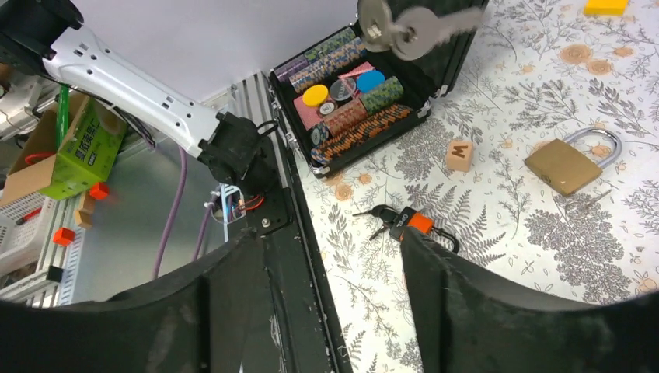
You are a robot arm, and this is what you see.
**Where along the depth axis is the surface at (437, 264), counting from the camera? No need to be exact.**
10 centimetres

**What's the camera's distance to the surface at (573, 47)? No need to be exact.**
50 centimetres

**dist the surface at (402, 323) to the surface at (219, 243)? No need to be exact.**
32 centimetres

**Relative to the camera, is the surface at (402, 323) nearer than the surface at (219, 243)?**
Yes

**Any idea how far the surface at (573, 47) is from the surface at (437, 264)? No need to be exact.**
58 centimetres

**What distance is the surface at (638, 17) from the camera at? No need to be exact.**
49 centimetres

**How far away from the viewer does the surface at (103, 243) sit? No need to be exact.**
66 centimetres

